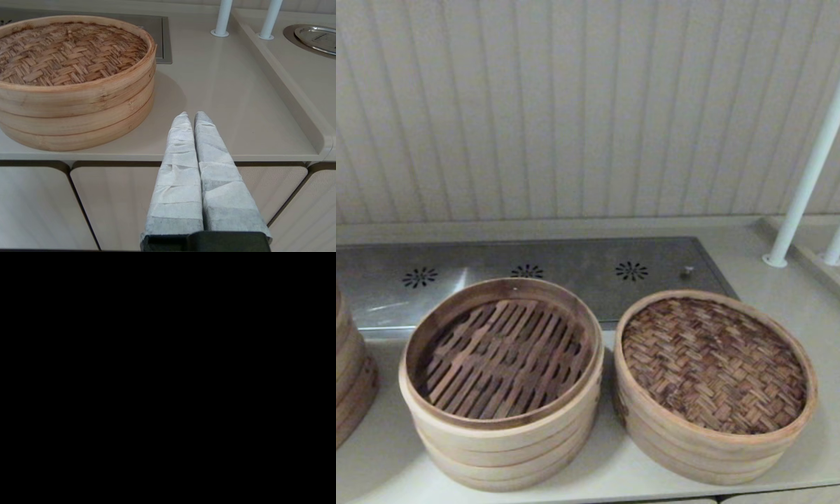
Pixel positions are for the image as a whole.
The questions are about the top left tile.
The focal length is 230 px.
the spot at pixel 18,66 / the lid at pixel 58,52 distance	5.7 cm
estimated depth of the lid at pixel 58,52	33.8 cm
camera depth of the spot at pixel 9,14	70.9 cm
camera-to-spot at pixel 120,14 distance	78.1 cm
